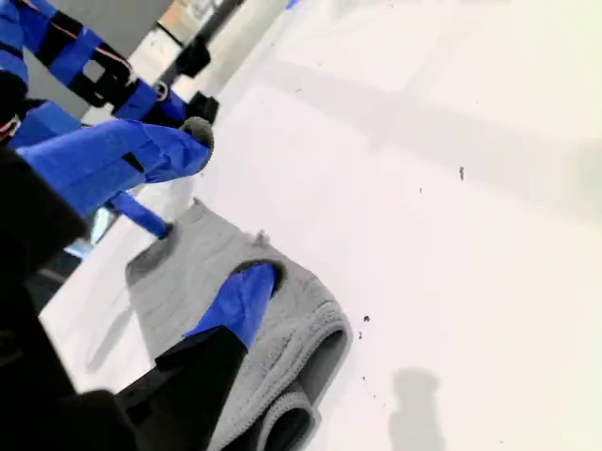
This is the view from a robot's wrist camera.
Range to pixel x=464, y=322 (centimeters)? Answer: 17.1 cm or so.
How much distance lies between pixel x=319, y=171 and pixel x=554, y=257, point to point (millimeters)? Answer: Straight line: 173 mm.
